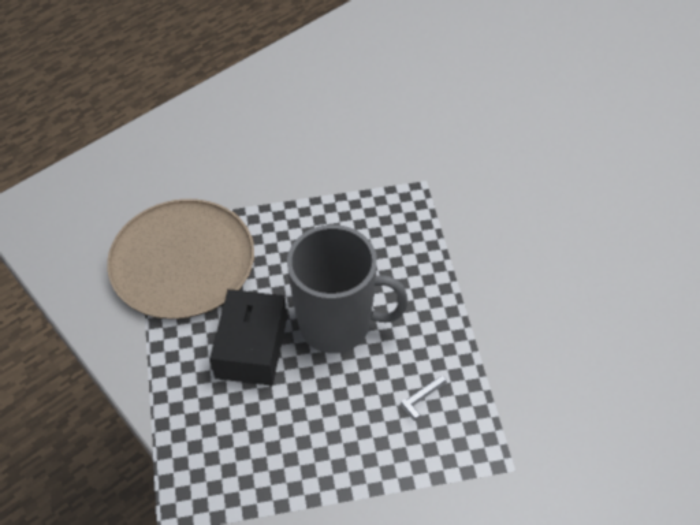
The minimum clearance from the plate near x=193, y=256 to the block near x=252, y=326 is 0.6 cm.
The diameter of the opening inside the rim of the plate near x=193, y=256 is 14.9 cm.
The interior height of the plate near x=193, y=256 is 0.9 cm.
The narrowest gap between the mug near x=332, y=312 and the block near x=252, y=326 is 0.9 cm.
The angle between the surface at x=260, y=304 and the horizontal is 1°.
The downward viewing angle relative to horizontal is 55°.
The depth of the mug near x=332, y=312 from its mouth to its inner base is 10.8 cm.
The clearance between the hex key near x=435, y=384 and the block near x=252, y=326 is 12.4 cm.
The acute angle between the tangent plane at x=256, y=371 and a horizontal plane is 89°.
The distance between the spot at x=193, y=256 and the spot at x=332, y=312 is 21.2 cm.
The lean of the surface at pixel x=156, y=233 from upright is 90°.
